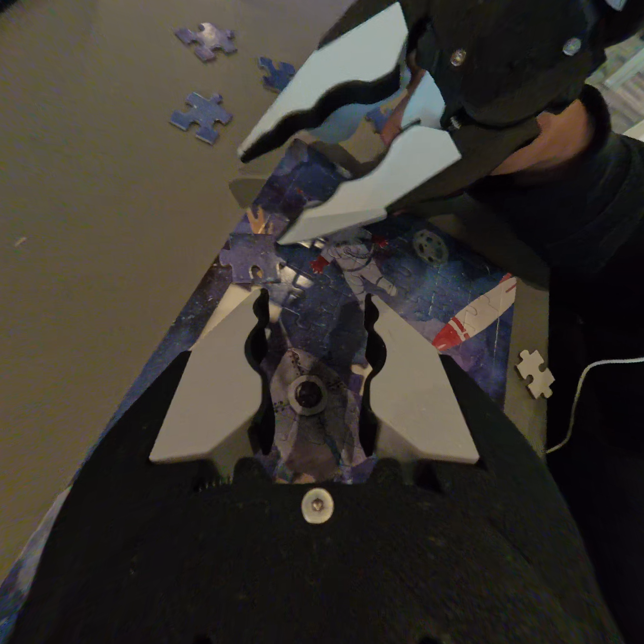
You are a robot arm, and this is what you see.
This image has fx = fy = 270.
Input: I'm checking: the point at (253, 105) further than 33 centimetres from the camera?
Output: No.
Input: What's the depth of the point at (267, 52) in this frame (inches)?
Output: 8.3
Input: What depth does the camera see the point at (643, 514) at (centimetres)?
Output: 15.2
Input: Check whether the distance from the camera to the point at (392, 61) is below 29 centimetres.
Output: Yes.
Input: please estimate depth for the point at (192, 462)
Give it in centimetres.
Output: 6.1
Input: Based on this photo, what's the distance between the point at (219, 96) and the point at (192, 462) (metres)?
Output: 0.224
